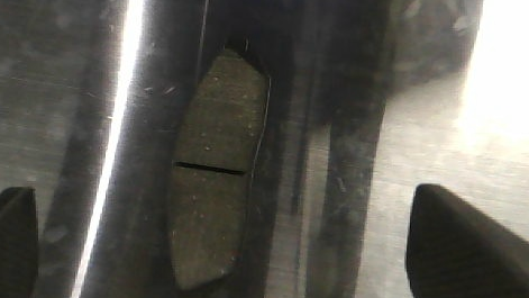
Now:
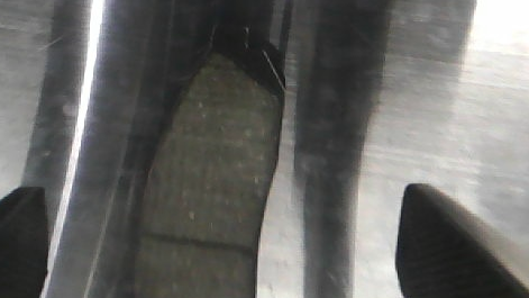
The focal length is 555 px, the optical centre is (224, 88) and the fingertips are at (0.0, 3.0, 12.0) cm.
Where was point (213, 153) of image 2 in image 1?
[223, 108]
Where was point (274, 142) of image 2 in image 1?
[263, 102]
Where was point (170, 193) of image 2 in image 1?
[194, 134]
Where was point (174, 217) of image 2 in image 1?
[196, 149]
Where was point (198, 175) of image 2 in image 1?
[212, 122]
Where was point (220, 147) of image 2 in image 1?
[227, 105]
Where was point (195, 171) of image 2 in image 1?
[211, 119]
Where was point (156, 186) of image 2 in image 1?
[186, 129]
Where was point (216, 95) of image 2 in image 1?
[226, 72]
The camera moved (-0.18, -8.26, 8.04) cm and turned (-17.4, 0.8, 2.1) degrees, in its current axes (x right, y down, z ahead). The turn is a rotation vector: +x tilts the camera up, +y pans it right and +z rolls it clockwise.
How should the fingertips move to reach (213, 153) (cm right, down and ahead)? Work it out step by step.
Same point in image 1: (223, 108)
Lens distortion: small
Without the rotation = (223, 108) rotated by (17.4, -0.8, -2.1) degrees = (213, -64)
Shift in y = -64 - 153 = -217 px
Pixels from centre = -64 - 88 = -152 px
Depth = (focal length * move down - pixels from centre * move ahead) / shift = (555 * (-8.26) - (-152) * 8.04) / (-217) = (-4584.3 - (-1222.08)) / (-217) = -3362.22 / (-217) = 15.5 cm
Right of the camera = (x - centre x) * depth / focal length = (213 - 224) * 15.5 / 555 = -0.3 cm
Down from the camera = (y - centre y) * depth / focal length = (153 - 88) * 15.5 / 555 = 1.8 cm
Offset = (right, down, depth) - fingertips = (-0.3, 1.8, 15.5) - (0.0, 3.0, 12.0) = (-0.3, -1.2, 3.5) cm
If I closed now, would that point be between the fingertips? no
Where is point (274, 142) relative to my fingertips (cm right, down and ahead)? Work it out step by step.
Same point in image 1: (263, 102)
Lens distortion: small
Without the rotation = (263, 102) rotated by (17.4, -0.8, -2.1) degrees = (254, -72)
Shift in y = -72 - 142 = -214 px
Pixels from centre = -72 - 88 = -160 px
Depth = (focal length * move down - pixels from centre * move ahead) / shift = (555 * (-8.26) - (-160) * 8.04) / (-214) = (-4584.3 - (-1286.4)) / (-214) = -3297.9 / (-214) = 15.4 cm
Right of the camera = (x - centre x) * depth / focal length = (274 - 224) * 15.4 / 555 = 1.4 cm
Down from the camera = (y - centre y) * depth / focal length = (142 - 88) * 15.4 / 555 = 1.5 cm
Offset = (right, down, depth) - fingertips = (1.4, 1.5, 15.4) - (0.0, 3.0, 12.0) = (1.4, -1.5, 3.4) cm
If I closed now, would that point be between the fingertips? no
